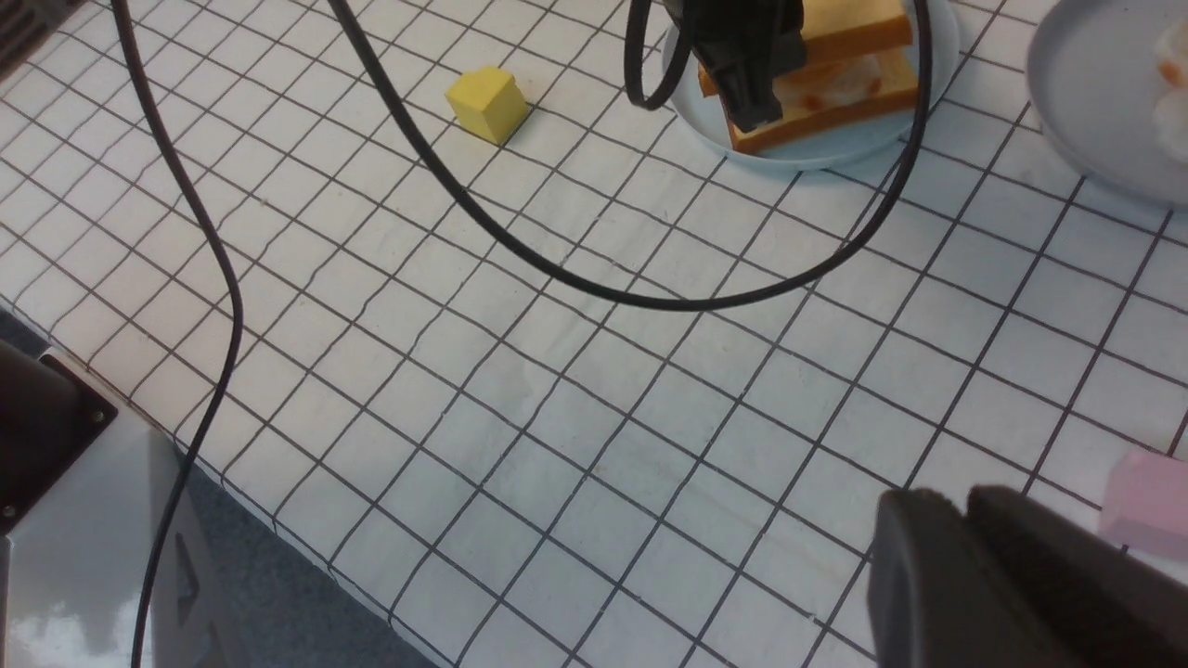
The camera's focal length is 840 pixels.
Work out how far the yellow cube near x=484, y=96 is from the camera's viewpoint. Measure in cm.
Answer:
56.3 centimeters.
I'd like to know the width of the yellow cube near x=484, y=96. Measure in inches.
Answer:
1.9 inches.
